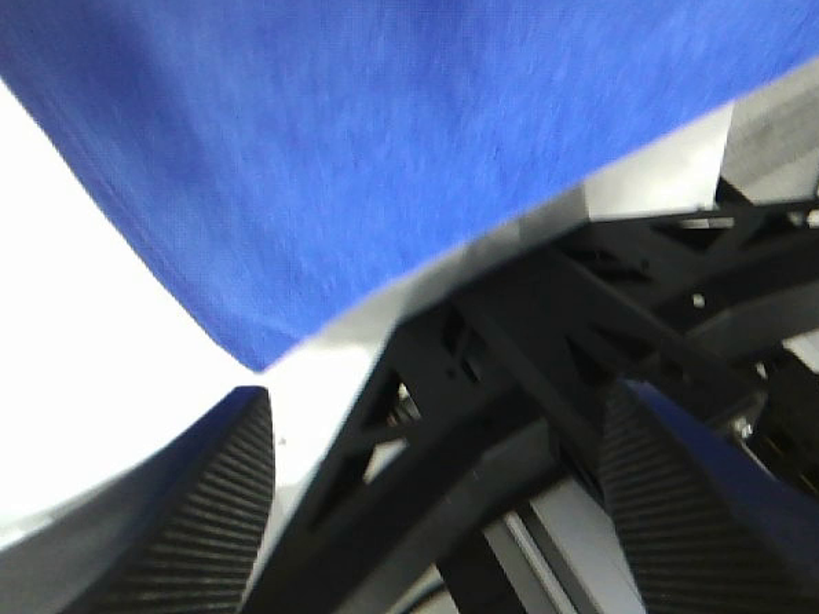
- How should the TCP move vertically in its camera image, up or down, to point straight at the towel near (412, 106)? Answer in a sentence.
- Shift up, then it points at the towel near (412, 106).
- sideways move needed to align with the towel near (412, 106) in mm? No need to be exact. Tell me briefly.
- For the towel near (412, 106): 5 mm to the left.
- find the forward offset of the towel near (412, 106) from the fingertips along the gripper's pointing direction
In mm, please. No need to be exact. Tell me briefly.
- Around 65 mm forward.
